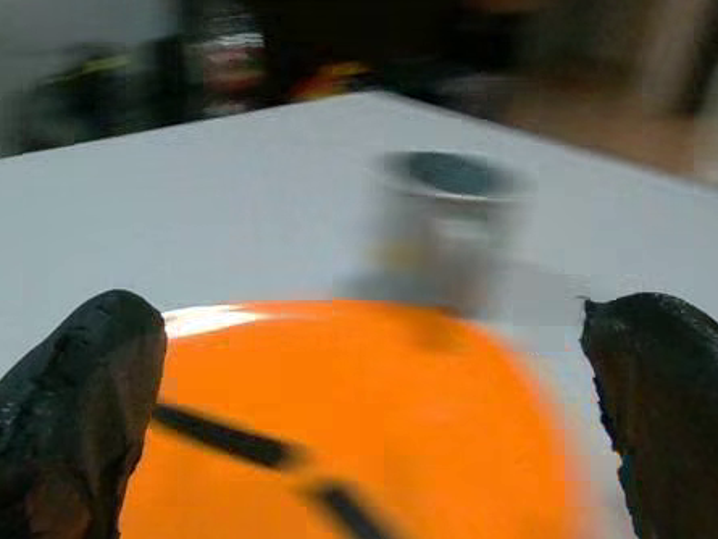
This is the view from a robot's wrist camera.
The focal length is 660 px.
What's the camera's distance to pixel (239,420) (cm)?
28.8 centimetres
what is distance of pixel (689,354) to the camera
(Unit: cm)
7.9 centimetres
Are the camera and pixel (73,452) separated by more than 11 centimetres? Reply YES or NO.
NO
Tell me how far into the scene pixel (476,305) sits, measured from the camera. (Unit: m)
0.390 metres
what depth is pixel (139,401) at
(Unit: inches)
3.4 inches
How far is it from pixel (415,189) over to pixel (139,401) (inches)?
10.4 inches
